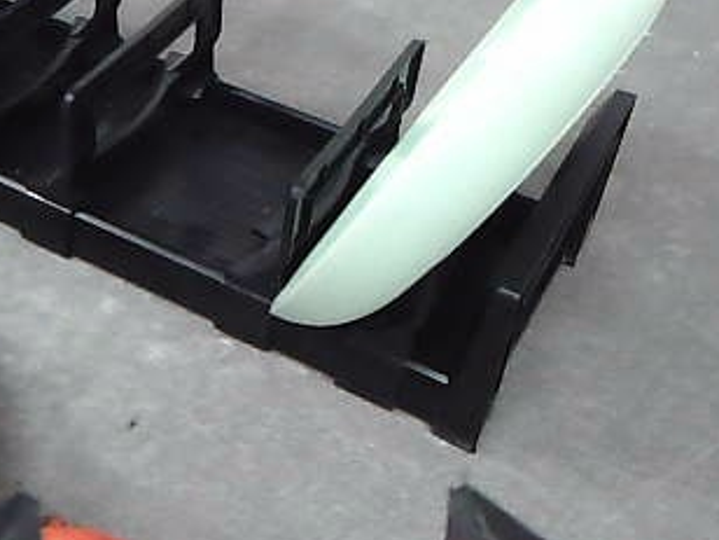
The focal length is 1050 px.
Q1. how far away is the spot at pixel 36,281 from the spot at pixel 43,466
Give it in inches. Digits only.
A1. 3.3

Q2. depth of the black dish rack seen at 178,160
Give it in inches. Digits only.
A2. 17.6

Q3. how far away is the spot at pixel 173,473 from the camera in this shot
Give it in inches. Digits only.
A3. 13.8

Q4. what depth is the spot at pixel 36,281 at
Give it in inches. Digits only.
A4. 15.8

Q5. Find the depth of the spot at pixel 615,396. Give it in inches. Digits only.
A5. 15.5

